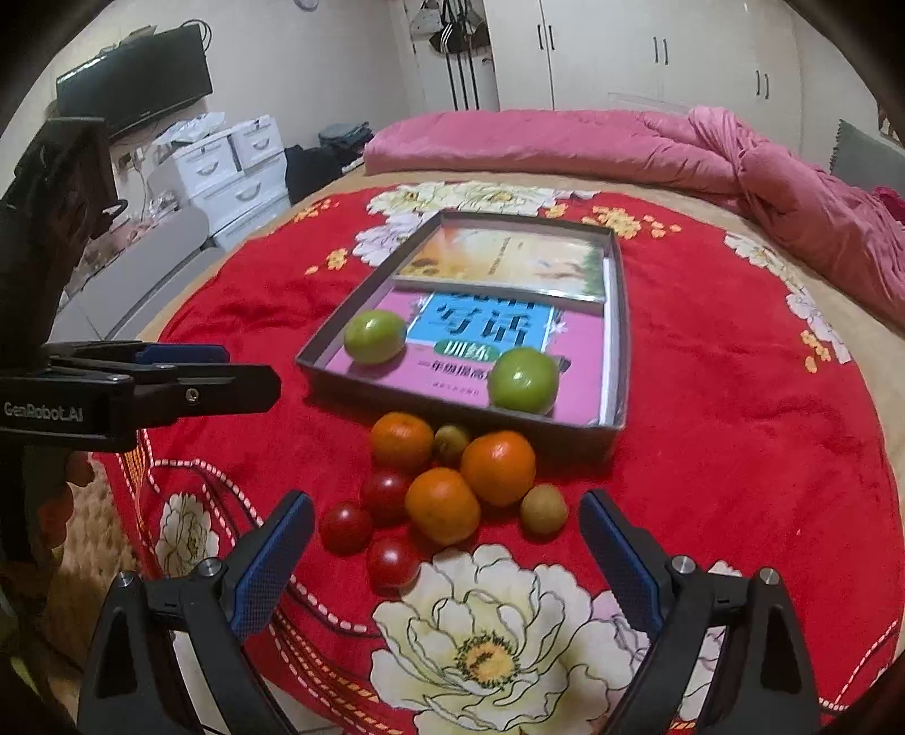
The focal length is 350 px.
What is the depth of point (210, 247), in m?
1.04
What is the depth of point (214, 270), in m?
0.51
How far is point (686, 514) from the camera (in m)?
0.16
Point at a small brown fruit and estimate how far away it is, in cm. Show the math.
Position in the image: (544, 511)
Endpoints: (521, 521), (564, 499)
Apparent size = sqrt((564 - 521)^2 + (521 - 499)^2) = 48 px
Physical size ≈ 2.5 cm
Depth = focal length * physical size / apparent size = 350 * 2.5 / 48 = 18.2 cm
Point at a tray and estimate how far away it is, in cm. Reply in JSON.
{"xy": [573, 435], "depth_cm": 18.2}
